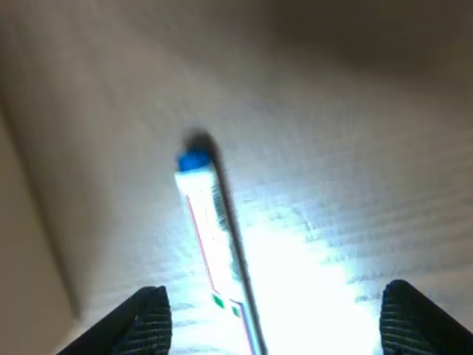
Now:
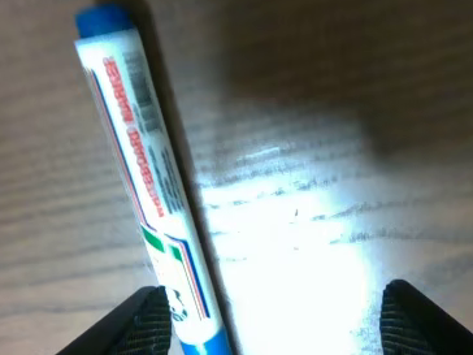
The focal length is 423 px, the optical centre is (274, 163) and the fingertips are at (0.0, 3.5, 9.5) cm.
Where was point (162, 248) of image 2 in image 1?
[225, 308]
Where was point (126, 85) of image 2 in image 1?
[209, 203]
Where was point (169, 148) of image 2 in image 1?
[232, 241]
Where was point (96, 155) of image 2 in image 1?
[180, 244]
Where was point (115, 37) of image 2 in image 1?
[200, 171]
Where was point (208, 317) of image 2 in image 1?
out of view
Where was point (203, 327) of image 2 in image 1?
out of view
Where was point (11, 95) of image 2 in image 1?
[125, 204]
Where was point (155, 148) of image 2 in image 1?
[224, 242]
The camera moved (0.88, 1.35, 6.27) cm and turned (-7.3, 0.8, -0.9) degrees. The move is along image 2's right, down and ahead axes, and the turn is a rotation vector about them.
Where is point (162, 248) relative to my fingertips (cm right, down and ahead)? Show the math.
Match in image 1: (225, 308)
Lens distortion: small
With the camera's turn undone = (225, 308) rotated by (7.3, -0.8, 0.9) degrees = (219, 249)
Disparity in x = 219 - 162 = 57 px
Pixels from centre = 219 - 274 = -55 px
Depth = (focal length · move right - pixels from centre · move ahead) / disparity = (423 · 0.88 - (-55) · 6.27) / 57 = (372.24 - (-344.85)) / 57 = 717.09 / 57 = 12.6 cm
Right of the camera = (x - centre x) · depth / focal length = (162 - 274) · 12.6 / 423 = -3.3 cm
Down from the camera = (y - centre y) · depth / focal length = (248 - 163) · 12.6 / 423 = 2.5 cm
Offset = (right, down, depth) - fingertips = (-3.3, 2.5, 12.6) - (0.0, 3.5, 9.5) = (-3.3, -1.0, 3.1) cm
If I closed now, would that point be between the fingertips? no
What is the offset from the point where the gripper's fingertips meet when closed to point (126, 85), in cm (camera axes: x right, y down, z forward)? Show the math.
Match in image 1: (209, 203)
Lens distortion: small
With the camera's turn undone = (209, 203) rotated by (7.3, -0.8, 0.9) degrees = (203, 148)
Disparity in x = 203 - 126 = 77 px
Pixels from centre = 203 - 274 = -71 px
Depth = (focal length · move right - pixels from centre · move ahead) / disparity = (423 · 0.88 - (-71) · 6.27) / 77 = (372.24 - (-445.17)) / 77 = 817.41 / 77 = 10.6 cm
Right of the camera = (x - centre x) · depth / focal length = (126 - 274) · 10.6 / 423 = -3.7 cm
Down from the camera = (y - centre y) · depth / focal length = (85 - 163) · 10.6 / 423 = -2.0 cm
Offset = (right, down, depth) - fingertips = (-3.7, -2.0, 10.6) - (0.0, 3.5, 9.5) = (-3.7, -5.5, 1.1) cm
If I closed now, would that point be between the fingertips? no
